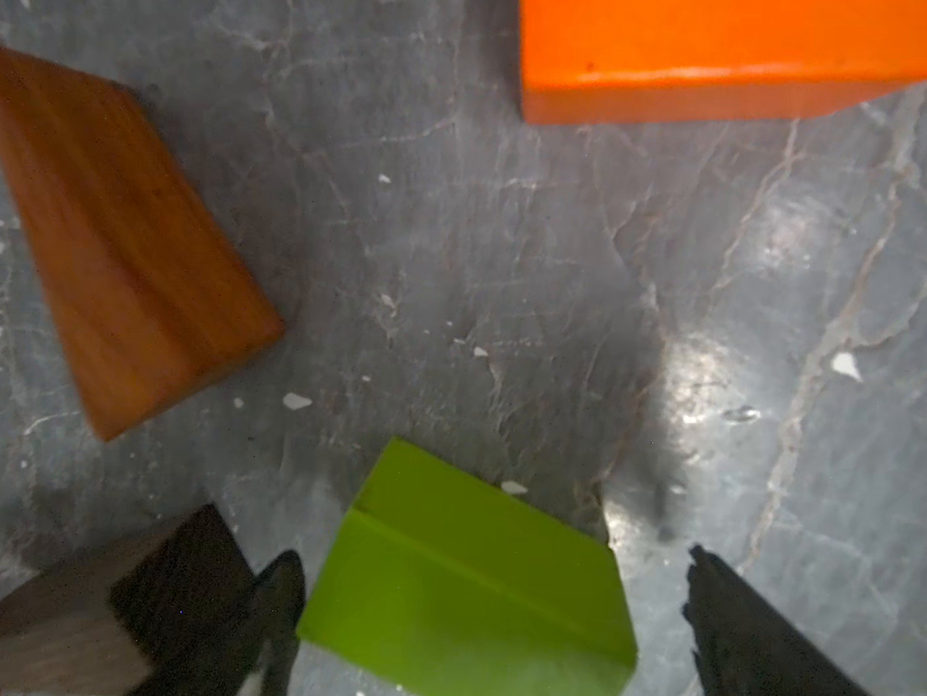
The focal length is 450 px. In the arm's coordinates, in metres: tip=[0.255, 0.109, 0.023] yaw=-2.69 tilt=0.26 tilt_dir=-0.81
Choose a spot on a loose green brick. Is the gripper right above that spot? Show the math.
Loose green brick: pixel (464, 600)
Spot straight below the gripper: (508, 572)
Error right in the picture ≈ -0.007 m
Error up in the picture ≈ 0.003 m
Picture right, in the arm's axes = (cos(yaw), sin(yaw)) = (cos(-2.69), sin(-2.69)) = (-0.900, -0.436)
Picture up, in the arm's axes = (-sin(yaw), cos(yaw)) = (0.436, -0.900)
Move = error right × picture right + error up × picture up = -0.007 × (-0.900, -0.436) + 0.003 × (0.436, -0.900) = (0.008, 0.000) m
New position = tip + move = (0.255, 0.109) + (0.008, 0.000) = (0.263, 0.109) m
Length of the move = √(0.008² + 0.000²) = 0.008 m
Lined up (within 0.02 m)? 0.008 < 0.02, so yes
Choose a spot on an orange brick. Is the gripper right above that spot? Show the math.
Orange brick: pixel (738, 17)
Spot straight below the gripper: (508, 572)
Error right in the picture ≈ 0.033 m
Error up in the picture ≈ 0.096 m
Picture right, in the arm's axes = (cos(yaw), sin(yaw)) = (cos(-2.69), sin(-2.69)) = (-0.900, -0.436)
Picture up, in the arm's axes = (-sin(yaw), cos(yaw)) = (0.436, -0.900)
Move = error right × picture right + error up × picture up = 0.033 × (-0.900, -0.436) + 0.096 × (0.436, -0.900) = (0.012, -0.101) m
New position = tip + move = (0.255, 0.109) + (0.012, -0.101) = (0.267, 0.008) m
Length of the move = √(0.012² + (-0.101)²) = 0.102 m
Lined up (within 0.02 m)? 0.102 ≥ 0.02, so no
